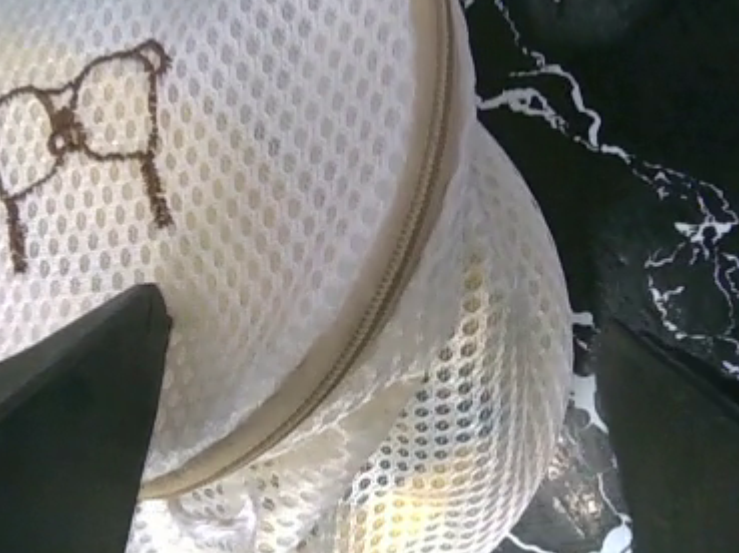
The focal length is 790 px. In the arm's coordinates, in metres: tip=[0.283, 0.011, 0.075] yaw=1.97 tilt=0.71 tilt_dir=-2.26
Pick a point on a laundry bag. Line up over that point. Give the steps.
Laundry bag: at (197, 83)
Where the gripper would land: (375, 335)
Gap right in the image ≈ -0.036 m
Gap up in the image ≈ 0.047 m
Image right, in the arm's axes = (cos(yaw), sin(yaw)) = (cos(1.97), sin(1.97)) = (-0.389, 0.921)
Image up, in the arm's axes = (-sin(yaw), cos(yaw)) = (-0.921, -0.389)
Move = gap right × image right + gap up × image up = -0.036 × (-0.389, 0.921) + 0.047 × (-0.921, -0.389) = (-0.029, -0.051) m
New position = tip + move = (0.283, 0.011) + (-0.029, -0.051) = (0.254, -0.040) m
Length of the move = √((-0.029)² + (-0.051)²) = 0.059 m
Lined up before moving (within 0.02 m)? 0.059 ≥ 0.02, so no
